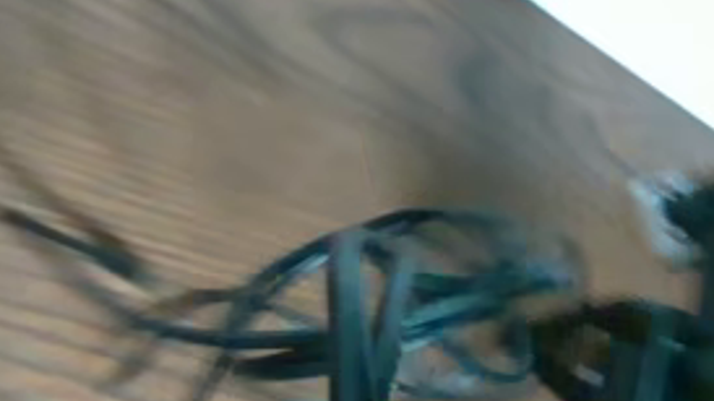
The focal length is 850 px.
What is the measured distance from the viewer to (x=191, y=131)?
1.465ft

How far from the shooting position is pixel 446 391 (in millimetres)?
564

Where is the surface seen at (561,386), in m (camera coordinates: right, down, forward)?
(0.103, 0.093, 0.419)

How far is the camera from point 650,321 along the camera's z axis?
38.2cm

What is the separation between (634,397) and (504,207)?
0.275 metres

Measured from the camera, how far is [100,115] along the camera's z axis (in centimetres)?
41.0

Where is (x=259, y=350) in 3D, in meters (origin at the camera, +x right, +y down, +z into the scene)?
(-0.053, 0.082, 0.460)

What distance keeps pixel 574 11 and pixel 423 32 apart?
0.604 ft

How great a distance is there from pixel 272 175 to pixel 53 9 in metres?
0.144

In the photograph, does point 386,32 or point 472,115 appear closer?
point 386,32

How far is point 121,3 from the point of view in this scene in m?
0.425

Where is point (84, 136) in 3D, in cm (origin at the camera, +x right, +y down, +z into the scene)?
(-12.9, -3.0, 40.3)

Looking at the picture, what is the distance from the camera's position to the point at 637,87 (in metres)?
0.802

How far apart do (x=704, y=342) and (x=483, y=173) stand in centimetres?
26.4

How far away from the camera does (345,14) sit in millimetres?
535

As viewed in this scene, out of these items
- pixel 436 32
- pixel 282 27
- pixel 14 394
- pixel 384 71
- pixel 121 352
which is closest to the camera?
pixel 14 394

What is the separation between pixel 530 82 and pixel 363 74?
0.624ft

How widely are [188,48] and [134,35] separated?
0.107ft

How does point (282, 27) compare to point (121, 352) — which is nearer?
point (121, 352)

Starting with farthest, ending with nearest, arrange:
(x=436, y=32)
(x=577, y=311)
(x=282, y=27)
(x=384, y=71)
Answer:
(x=436, y=32), (x=384, y=71), (x=282, y=27), (x=577, y=311)

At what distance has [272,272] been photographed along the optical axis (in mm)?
472

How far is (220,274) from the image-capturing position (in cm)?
44.8

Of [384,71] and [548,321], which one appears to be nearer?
[548,321]
